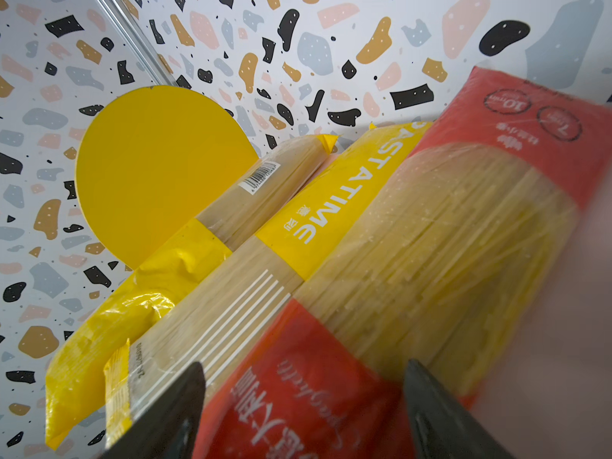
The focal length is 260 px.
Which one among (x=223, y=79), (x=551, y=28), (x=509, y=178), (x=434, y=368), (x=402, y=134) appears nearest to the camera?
(x=434, y=368)

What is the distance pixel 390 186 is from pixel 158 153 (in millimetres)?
244

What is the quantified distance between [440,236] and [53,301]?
739 mm

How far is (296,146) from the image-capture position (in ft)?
0.819

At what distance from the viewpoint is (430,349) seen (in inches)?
3.61

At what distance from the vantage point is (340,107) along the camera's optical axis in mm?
405

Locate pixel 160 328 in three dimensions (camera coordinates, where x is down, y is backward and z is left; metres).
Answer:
(0.059, -0.164, 0.093)

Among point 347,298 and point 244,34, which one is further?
point 244,34

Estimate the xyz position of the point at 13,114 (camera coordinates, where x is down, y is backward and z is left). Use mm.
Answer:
(-196, -460, 530)

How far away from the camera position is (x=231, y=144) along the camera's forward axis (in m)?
0.325

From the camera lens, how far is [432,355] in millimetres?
91

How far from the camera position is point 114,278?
608mm

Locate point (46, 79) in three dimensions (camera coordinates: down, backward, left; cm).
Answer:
(-26.6, -48.0, 49.0)

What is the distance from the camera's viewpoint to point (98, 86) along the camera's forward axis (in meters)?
0.532

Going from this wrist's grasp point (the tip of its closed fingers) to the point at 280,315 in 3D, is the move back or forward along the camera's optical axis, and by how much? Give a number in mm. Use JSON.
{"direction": "forward", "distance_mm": 26}

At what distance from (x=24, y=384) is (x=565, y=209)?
0.853 metres

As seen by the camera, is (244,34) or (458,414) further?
(244,34)

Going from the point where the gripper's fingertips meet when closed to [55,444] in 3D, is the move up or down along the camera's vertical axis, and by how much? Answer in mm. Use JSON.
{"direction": "down", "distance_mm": 74}

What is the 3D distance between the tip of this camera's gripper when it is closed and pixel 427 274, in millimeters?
60

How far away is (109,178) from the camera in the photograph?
24.2 cm

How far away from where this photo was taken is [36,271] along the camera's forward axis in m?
0.513

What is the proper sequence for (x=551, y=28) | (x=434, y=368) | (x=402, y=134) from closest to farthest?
1. (x=434, y=368)
2. (x=402, y=134)
3. (x=551, y=28)

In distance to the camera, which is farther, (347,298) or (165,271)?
(165,271)

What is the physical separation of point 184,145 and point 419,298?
0.283 meters

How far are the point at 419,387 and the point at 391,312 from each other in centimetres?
2.3

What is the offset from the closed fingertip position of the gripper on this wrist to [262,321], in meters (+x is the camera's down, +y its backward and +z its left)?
(-0.004, -0.042, 0.022)

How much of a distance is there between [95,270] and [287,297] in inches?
25.35
